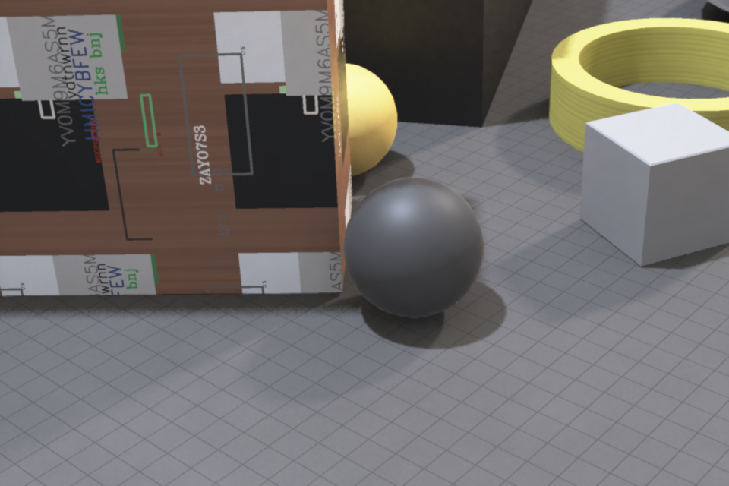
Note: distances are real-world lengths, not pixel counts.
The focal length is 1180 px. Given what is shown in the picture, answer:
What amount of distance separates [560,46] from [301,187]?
16.8 cm

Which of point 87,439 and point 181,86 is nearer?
point 87,439

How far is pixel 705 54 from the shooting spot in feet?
1.56

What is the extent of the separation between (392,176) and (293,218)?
3.44 inches

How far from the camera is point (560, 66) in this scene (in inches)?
17.38

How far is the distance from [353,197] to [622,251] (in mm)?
95

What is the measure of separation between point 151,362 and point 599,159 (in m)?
0.15

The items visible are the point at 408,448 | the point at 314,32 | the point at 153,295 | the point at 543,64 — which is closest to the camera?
the point at 408,448

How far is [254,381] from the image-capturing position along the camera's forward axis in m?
0.32

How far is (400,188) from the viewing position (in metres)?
0.32

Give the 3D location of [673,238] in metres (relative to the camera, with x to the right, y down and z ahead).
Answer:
(0.094, -0.001, 0.359)

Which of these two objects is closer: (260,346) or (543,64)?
(260,346)

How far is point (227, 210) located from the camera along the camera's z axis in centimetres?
33.9

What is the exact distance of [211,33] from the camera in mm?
313

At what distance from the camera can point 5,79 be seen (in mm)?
322

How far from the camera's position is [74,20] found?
31.3cm

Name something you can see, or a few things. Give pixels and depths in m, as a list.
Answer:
- ball [413,247]: 0.315 m

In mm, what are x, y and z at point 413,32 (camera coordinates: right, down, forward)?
(18, -79, 442)
